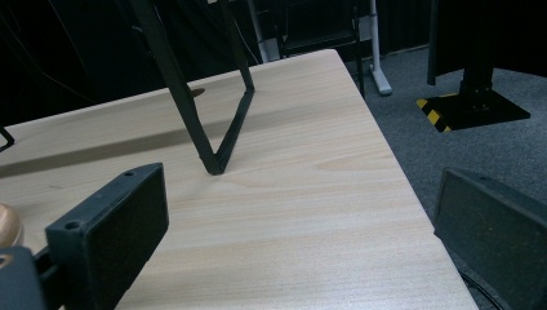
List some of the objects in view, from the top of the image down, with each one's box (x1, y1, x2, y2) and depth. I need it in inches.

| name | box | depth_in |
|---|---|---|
| black chair | [270, 0, 364, 96] | 67.8 |
| black metal frame | [130, 0, 254, 176] | 9.3 |
| black monitor stand | [417, 14, 530, 132] | 48.5 |
| light wooden object | [0, 50, 476, 310] | 7.2 |

